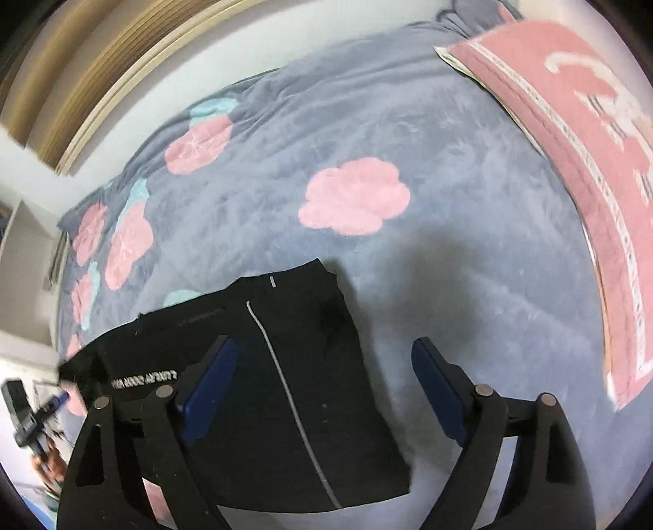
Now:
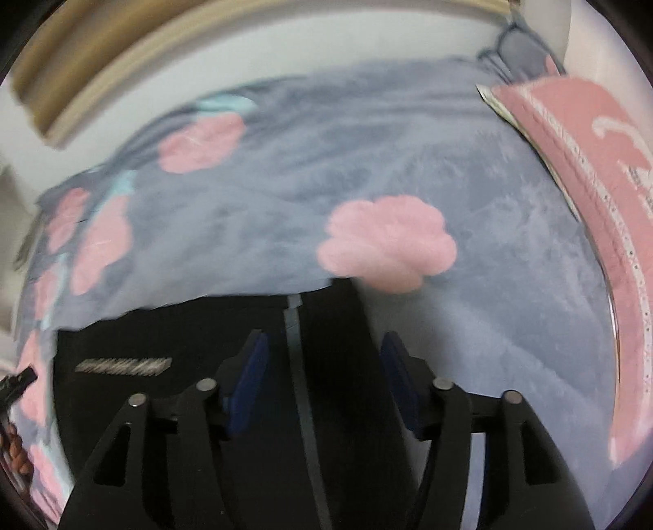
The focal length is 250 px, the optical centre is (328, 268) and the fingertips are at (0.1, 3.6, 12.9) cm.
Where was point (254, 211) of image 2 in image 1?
[248, 191]
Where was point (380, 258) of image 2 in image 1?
[347, 210]
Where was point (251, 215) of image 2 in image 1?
[246, 195]
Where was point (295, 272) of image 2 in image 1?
[283, 230]
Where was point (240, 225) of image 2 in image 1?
[238, 205]
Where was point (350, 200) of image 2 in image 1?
[322, 169]
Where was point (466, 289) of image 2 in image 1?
[419, 225]
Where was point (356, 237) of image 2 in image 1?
[327, 197]
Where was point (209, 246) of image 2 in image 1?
[217, 225]
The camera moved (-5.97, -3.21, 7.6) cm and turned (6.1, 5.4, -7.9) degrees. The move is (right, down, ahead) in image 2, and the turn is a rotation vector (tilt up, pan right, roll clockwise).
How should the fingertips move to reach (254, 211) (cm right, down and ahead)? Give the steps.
Match in image 1: (248, 191)
Lens distortion: too large to triangulate
Depth ≈ 34.3 cm
Right of the camera ≈ -10.6 cm
Down from the camera ≈ -8.2 cm
Offset = (right, down, depth) - fingertips = (-10.6, -8.2, 34.3) - (0.1, 3.6, 12.9) = (-10.7, -11.8, 21.4) cm
If I closed now, would that point be between the fingertips? no
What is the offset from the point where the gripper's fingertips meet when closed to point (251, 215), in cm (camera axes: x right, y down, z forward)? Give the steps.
Match in image 1: (246, 195)
Lens distortion: too large to triangulate
Depth ≈ 34.0 cm
Right of the camera ≈ -11.0 cm
Down from the camera ≈ -7.6 cm
Offset = (right, down, depth) - fingertips = (-11.0, -7.6, 34.0) - (0.1, 3.6, 12.9) = (-11.1, -11.2, 21.1) cm
If I closed now, would that point be between the fingertips? no
